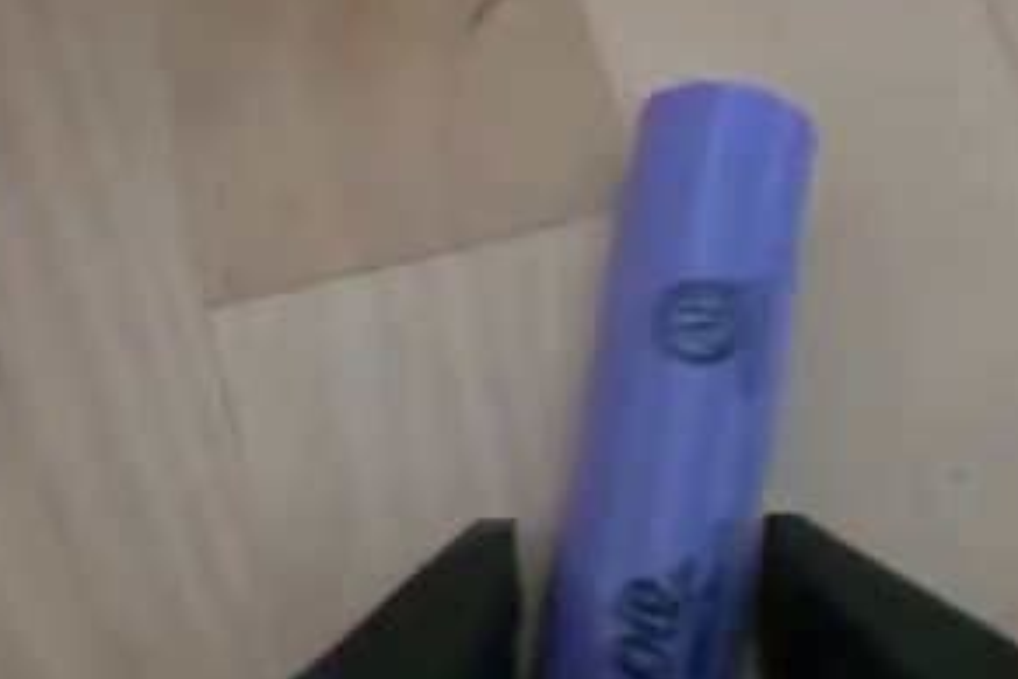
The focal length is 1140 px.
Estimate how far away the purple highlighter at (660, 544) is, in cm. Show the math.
Real size ≈ 1.6 cm
Edge pixels: (564, 528), (753, 560)
Size in the image = sqrt((753 - 564)^2 + (560 - 528)^2) = 192 px
Distance from the camera = focal length * real size / size in the image = 1140 * 1.6 / 192 = 9.5 cm
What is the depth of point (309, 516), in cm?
9.8
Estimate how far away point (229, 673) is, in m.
0.095
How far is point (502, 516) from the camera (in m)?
0.101
